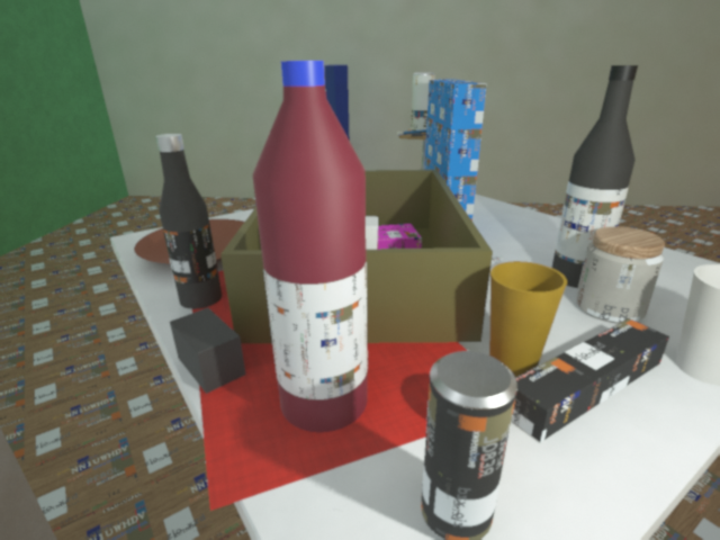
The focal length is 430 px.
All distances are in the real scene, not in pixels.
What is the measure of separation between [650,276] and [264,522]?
503 mm

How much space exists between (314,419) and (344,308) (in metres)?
0.12

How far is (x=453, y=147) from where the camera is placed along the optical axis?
74.0cm

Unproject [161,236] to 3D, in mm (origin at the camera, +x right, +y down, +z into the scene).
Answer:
(-377, -63, 820)

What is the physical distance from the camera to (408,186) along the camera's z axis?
83.9cm

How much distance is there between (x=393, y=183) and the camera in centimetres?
83.7

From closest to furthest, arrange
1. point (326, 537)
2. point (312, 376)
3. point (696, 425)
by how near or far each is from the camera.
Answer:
point (326, 537) → point (312, 376) → point (696, 425)

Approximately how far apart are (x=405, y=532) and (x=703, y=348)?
36.1cm

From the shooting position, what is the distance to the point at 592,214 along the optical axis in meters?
0.60

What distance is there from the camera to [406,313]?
510 millimetres

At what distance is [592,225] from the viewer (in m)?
0.60

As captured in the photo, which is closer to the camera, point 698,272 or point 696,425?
point 696,425

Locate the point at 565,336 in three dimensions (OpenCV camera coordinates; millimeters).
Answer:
(254, 83, 535)

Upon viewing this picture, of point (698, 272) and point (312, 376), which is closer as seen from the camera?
point (312, 376)

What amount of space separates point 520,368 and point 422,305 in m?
0.12

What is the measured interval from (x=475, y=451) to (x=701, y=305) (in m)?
0.33

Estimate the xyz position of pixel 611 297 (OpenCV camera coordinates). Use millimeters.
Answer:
(316, 35, 544)

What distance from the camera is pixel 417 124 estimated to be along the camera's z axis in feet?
3.53

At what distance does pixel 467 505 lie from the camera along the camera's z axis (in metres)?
0.28

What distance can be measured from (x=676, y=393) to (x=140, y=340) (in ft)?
6.76

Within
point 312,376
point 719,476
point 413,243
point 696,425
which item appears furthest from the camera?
point 719,476

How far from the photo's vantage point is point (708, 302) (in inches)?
16.79
